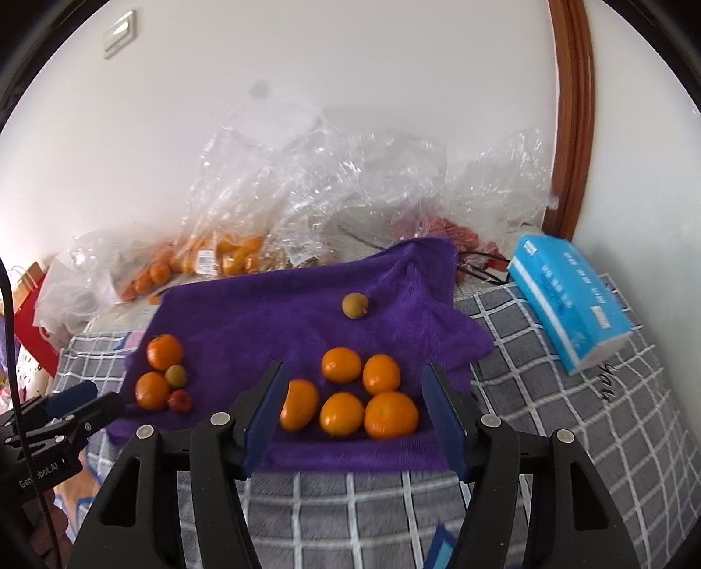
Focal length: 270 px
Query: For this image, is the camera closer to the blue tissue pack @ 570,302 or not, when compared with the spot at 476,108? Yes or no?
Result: Yes.
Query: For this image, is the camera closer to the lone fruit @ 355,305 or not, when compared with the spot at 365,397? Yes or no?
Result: No.
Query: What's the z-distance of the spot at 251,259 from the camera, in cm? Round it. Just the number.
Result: 36
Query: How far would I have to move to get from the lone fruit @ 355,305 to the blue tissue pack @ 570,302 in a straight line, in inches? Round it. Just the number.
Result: 9
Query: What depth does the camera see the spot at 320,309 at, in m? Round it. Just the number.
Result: 0.30
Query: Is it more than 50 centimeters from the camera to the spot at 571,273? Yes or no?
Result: No.
